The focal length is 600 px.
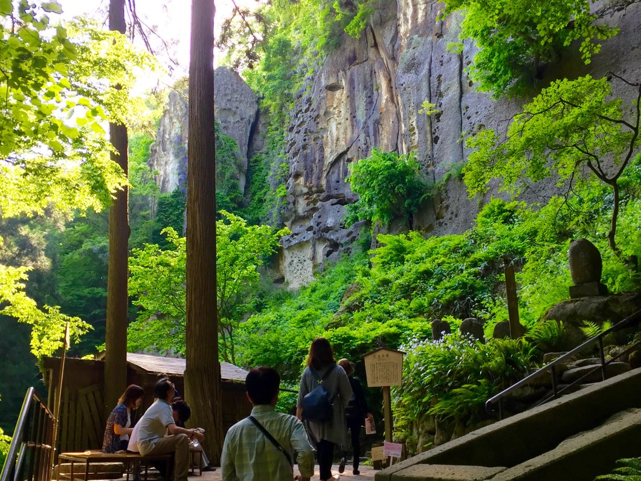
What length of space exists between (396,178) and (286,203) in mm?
9148

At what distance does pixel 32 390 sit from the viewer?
4921 millimetres

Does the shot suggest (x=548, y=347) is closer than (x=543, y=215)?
Yes

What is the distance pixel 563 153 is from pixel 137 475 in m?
8.09

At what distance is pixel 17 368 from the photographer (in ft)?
84.8

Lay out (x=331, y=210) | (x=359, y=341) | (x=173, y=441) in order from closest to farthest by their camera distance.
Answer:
(x=173, y=441), (x=359, y=341), (x=331, y=210)

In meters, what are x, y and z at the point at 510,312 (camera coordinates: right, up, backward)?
(2.79, -1.06, -8.72)

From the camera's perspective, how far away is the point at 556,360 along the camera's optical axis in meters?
5.93

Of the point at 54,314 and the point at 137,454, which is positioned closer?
the point at 137,454

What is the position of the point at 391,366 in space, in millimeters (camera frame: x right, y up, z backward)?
(899, -1589, -7516)

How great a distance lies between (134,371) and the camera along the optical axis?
11787mm

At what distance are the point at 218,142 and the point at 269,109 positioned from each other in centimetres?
382

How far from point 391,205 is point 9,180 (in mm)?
15533

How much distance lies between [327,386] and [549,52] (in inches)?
608

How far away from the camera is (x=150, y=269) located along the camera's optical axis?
18529mm

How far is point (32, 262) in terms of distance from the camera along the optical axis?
26.9m

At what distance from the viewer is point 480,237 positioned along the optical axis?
714 inches

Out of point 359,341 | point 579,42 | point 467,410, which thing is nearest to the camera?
point 467,410

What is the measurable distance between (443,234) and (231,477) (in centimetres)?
1848

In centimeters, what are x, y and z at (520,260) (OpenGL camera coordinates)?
(543, -55, -1619)

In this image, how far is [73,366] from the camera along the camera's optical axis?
34.0 ft

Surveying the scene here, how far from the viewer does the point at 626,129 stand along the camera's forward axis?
14707 mm
